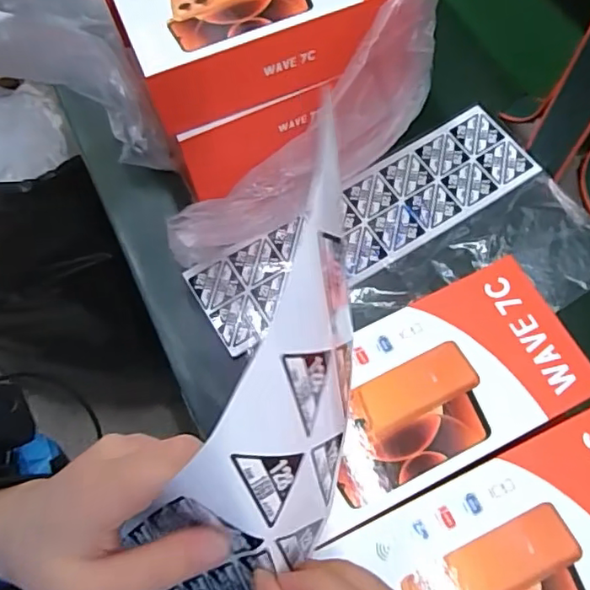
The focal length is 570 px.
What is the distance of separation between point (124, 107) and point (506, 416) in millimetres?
396

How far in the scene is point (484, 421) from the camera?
0.303 meters

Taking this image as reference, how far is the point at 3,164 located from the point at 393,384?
24.97 inches

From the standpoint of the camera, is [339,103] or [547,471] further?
[339,103]

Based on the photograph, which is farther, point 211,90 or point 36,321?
point 36,321

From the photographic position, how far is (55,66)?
447 millimetres

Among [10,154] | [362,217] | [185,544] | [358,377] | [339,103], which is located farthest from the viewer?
[10,154]

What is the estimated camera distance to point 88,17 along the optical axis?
489mm

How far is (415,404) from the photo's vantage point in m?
0.307

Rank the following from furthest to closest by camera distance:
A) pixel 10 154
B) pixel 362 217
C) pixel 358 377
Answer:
pixel 10 154
pixel 362 217
pixel 358 377

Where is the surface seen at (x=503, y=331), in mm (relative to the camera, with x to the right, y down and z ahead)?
(119, 21, 322)

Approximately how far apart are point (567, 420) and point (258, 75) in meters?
0.277

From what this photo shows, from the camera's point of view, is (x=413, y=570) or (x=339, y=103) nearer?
(x=413, y=570)

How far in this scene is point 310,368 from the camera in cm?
18.6

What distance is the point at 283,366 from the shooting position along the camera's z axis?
17.3cm

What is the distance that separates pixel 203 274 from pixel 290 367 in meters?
0.302

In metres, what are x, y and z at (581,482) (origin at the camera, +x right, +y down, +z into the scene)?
(0.146, 0.096, 0.289)

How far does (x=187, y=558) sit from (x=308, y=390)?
89 millimetres

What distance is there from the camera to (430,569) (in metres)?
0.278

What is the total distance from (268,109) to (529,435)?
267mm

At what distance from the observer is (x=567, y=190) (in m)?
0.472

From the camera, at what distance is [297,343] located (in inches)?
6.83

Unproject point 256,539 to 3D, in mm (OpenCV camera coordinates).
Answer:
(-14, 91, 210)
